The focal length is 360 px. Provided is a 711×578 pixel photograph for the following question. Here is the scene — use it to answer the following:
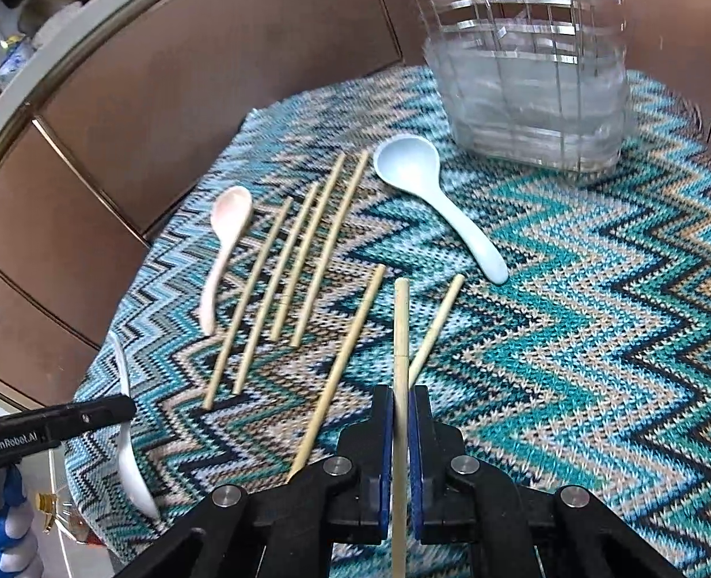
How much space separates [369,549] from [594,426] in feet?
0.398

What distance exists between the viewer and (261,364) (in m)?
0.223

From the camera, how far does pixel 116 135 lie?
0.414 metres

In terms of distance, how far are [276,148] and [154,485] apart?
36.8 centimetres

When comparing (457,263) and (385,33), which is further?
(385,33)

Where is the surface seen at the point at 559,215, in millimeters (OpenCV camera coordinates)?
(130, -49, 198)

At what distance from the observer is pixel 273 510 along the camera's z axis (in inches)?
2.48

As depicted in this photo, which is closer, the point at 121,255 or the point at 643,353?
the point at 643,353

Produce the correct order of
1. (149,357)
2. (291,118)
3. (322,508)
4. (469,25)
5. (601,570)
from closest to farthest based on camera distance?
(601,570) → (322,508) → (469,25) → (149,357) → (291,118)

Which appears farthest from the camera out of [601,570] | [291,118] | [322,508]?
[291,118]

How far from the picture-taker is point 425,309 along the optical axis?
0.199 m

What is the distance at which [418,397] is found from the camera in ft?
0.319

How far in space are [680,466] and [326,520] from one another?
0.161 meters

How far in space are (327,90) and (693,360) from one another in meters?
0.507

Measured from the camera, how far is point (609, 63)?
139 millimetres

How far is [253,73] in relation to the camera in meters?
0.472

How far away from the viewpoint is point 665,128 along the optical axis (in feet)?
0.659

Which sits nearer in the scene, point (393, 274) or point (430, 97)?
point (393, 274)

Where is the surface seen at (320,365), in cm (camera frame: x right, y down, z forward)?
(-2.1, 4.5, 20.5)

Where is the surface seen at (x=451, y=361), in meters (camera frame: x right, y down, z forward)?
(0.049, 0.037, 0.175)

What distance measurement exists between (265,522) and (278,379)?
154mm

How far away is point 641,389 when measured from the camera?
125mm

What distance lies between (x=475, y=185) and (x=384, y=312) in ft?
0.384
